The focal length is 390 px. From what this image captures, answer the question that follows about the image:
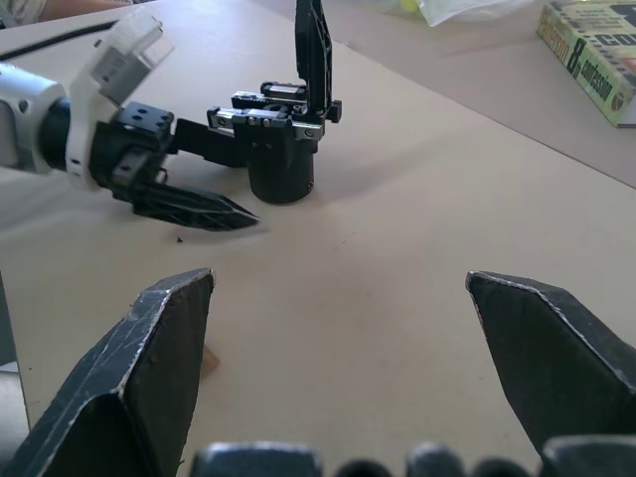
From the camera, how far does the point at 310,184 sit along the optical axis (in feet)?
0.91

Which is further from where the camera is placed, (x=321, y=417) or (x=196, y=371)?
(x=321, y=417)

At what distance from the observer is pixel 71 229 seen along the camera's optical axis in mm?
263

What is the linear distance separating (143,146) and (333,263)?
0.14 m

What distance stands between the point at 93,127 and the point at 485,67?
15.40 inches

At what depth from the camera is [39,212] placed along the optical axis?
0.905 feet

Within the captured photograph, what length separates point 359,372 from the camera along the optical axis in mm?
185

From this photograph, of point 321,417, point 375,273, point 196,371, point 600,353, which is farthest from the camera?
point 375,273

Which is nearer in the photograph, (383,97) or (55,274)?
(55,274)

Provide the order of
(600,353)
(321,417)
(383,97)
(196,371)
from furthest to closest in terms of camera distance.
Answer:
(383,97) → (321,417) → (196,371) → (600,353)

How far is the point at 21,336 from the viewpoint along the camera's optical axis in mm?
206

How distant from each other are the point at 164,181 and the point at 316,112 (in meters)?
0.12

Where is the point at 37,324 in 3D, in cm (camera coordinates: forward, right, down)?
(21.1, -15.5, 4.8)

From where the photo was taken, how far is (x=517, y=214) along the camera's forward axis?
26.0 cm

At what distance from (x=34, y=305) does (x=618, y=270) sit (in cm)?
33.6

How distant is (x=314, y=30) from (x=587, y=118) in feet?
0.92

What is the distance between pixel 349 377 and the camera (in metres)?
0.18

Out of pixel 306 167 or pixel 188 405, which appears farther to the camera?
pixel 306 167

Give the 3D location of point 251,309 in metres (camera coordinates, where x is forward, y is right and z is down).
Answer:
(0.213, -0.037, 0.040)

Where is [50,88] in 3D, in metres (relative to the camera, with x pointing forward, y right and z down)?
(0.234, -0.163, -0.090)

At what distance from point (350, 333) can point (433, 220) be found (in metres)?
0.10

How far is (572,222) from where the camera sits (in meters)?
0.25

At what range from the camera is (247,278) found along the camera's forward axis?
22.8cm
